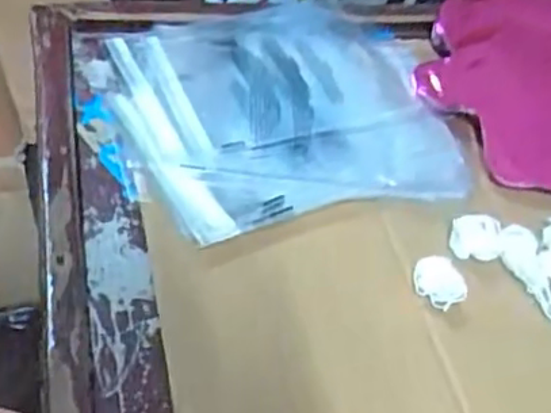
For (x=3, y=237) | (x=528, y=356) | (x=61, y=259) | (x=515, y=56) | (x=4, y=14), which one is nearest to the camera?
(x=61, y=259)

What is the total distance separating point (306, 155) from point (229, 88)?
7.7 centimetres

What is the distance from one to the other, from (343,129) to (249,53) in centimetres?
9.3

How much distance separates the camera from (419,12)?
61.4 centimetres

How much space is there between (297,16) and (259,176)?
0.547 ft

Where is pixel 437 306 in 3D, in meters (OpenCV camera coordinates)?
(0.088, 0.054, 0.428)

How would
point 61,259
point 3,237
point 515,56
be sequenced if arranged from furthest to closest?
point 3,237 > point 515,56 > point 61,259

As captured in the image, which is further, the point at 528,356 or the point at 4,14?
the point at 4,14

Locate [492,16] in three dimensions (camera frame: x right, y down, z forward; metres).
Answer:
(0.162, -0.142, 0.591)

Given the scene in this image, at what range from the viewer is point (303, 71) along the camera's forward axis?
52.9 cm

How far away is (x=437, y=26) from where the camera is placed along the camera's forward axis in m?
0.589

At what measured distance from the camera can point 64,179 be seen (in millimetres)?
433

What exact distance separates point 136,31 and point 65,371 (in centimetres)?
26.9

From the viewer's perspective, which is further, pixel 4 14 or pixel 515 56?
pixel 4 14

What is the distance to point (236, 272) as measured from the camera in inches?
16.49

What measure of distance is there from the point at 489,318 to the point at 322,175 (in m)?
0.125

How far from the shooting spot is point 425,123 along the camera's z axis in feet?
1.682

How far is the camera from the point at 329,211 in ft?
1.504

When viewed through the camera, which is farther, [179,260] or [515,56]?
[515,56]

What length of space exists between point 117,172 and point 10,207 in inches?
9.46

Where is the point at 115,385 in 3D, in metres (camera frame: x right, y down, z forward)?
(-0.076, 0.086, 0.368)

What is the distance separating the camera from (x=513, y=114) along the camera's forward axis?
550 millimetres

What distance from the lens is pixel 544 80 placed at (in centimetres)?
57.6
